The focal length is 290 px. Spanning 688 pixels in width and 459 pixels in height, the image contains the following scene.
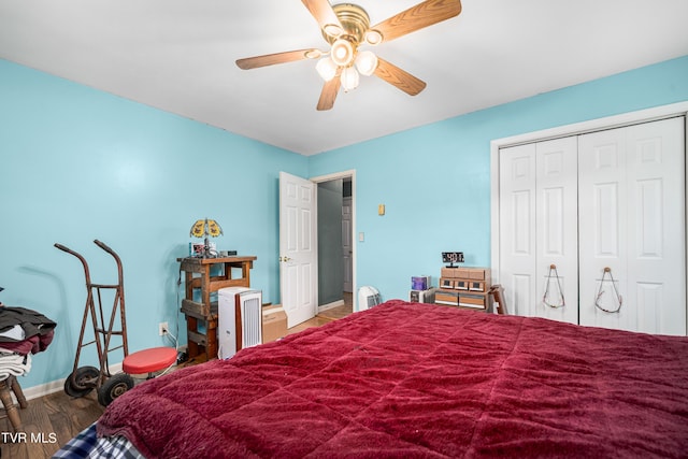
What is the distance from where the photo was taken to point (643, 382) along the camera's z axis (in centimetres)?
93

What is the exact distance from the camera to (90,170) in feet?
8.12

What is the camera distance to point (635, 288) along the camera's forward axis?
7.63 ft

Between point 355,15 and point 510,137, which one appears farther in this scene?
point 510,137

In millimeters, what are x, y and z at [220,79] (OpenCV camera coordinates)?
(-1022, -1250, 2385)

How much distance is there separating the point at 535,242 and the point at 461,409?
250 centimetres

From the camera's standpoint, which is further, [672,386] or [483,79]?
[483,79]

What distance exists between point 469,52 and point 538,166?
1.34 meters

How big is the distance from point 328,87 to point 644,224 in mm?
2693

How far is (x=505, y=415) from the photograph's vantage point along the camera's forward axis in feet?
2.49

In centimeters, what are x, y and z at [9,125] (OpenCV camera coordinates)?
(-248, -77, 213)

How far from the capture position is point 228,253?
3162 millimetres

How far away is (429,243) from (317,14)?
255 cm

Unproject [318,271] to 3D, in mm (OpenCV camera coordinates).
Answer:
(-421, 699, 4789)

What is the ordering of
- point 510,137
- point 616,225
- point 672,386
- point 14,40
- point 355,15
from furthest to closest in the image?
point 510,137 → point 616,225 → point 14,40 → point 355,15 → point 672,386

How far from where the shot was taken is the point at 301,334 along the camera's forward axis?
141 cm

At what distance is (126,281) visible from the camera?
104 inches

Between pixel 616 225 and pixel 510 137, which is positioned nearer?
pixel 616 225

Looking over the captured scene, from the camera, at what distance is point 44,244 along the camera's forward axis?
2.26 metres

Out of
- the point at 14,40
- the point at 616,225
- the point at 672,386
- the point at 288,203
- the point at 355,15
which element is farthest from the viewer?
the point at 288,203

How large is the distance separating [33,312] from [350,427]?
7.76ft

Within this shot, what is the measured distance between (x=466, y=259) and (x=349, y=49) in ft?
7.80

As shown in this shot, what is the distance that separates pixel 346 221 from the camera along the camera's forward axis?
655cm
